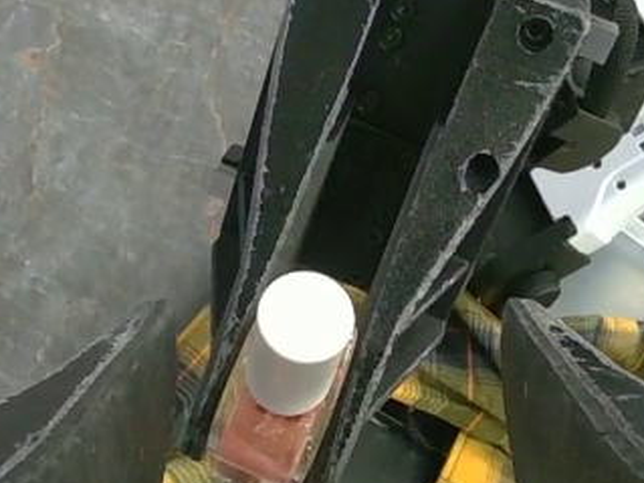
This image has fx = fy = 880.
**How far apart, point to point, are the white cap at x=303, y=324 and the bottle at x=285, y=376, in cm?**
1.1 cm

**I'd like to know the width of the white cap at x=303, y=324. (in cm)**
1.5 cm

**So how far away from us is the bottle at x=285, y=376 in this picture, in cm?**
14.2 cm

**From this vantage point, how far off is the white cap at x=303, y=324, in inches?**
5.4 in

